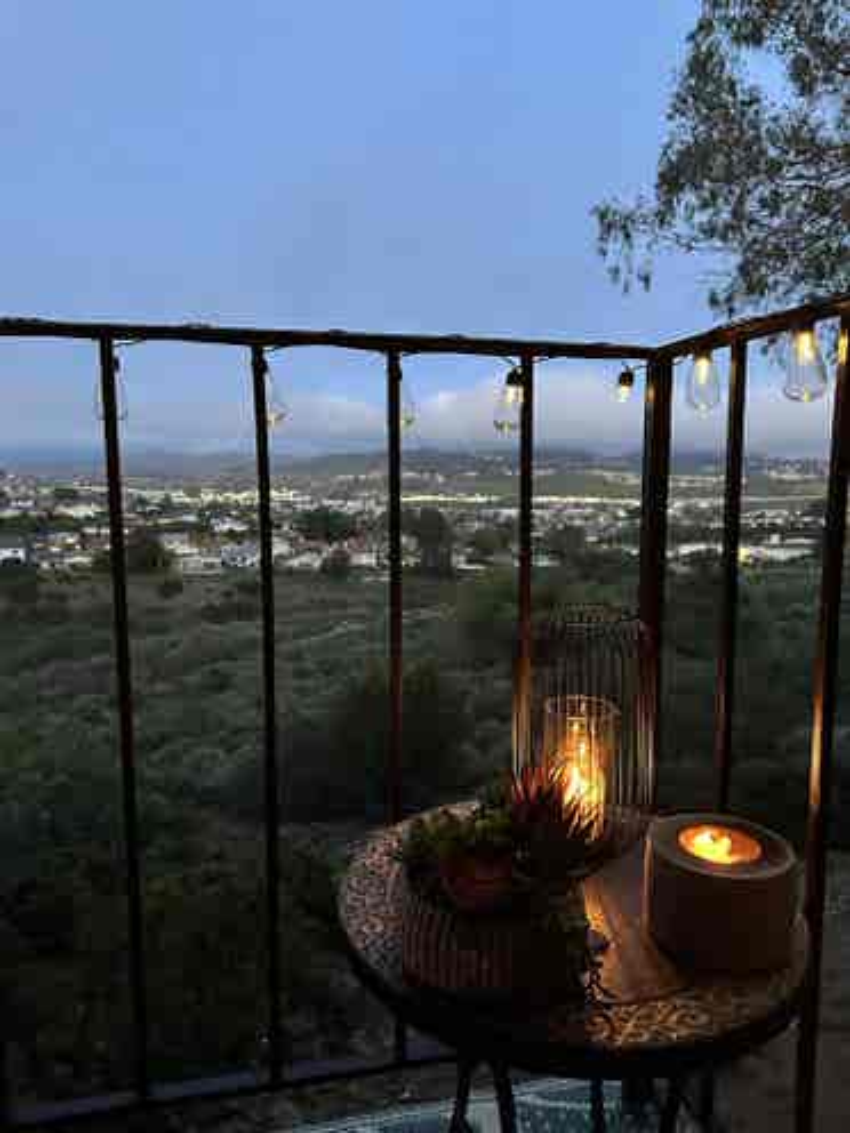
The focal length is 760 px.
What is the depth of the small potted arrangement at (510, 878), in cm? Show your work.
Edges: (513, 784), (513, 1000)
Actual span ≈ 21.6 cm
Span in the image = 1000 - 784 = 216 px
Depth = focal length * actual span / span in the image = 760 * 21.6 / 216 = 76.0 cm
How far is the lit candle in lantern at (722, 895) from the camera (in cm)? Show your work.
Edges: (722, 815), (722, 976)
Actual span ≈ 17.5 cm
Span in the image = 976 - 815 = 161 px
Depth = focal length * actual span / span in the image = 760 * 17.5 / 161 = 82.6 cm
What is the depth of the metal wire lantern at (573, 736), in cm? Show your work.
Edges: (610, 606), (608, 833)
Actual span ≈ 31.2 cm
Span in the image = sqrt((610 - 608)^2 + (833 - 606)^2) = 227 px
Depth = focal length * actual span / span in the image = 760 * 31.2 / 227 = 104.5 cm
